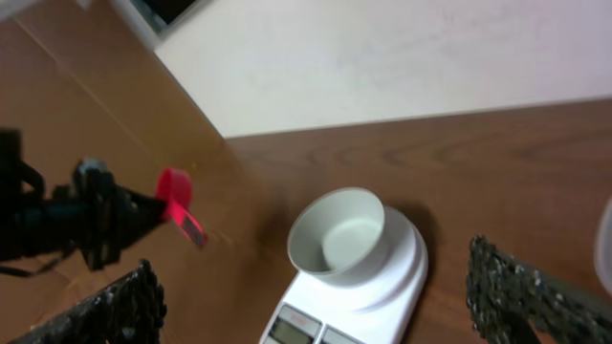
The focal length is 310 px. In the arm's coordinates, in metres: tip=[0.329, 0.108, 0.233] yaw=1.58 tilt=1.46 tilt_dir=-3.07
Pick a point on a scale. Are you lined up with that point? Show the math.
Scale: pixel (326, 314)
Where the gripper would land if it went straight down: below the picture
Error right in the picture ≈ -0.091 m
Error up in the picture ≈ 0.145 m
Picture right, in the arm's axes = (cos(yaw), sin(yaw)) = (cos(1.58), sin(1.58)) = (-0.009, 1.000)
Picture up, in the arm's axes = (-sin(yaw), cos(yaw)) = (-1.000, -0.009)
Move = error right × picture right + error up × picture up = -0.091 × (-0.009, 1.000) + 0.145 × (-1.000, -0.009) = (-0.144, -0.092) m
Target = tip + move = (0.329, 0.108) + (-0.144, -0.092) = (0.185, 0.016) m
Distance to move = √((-0.144)² + (-0.092)²) = 0.171 m
Lined up (within 0.02 m)? 0.171 ≥ 0.02, so no
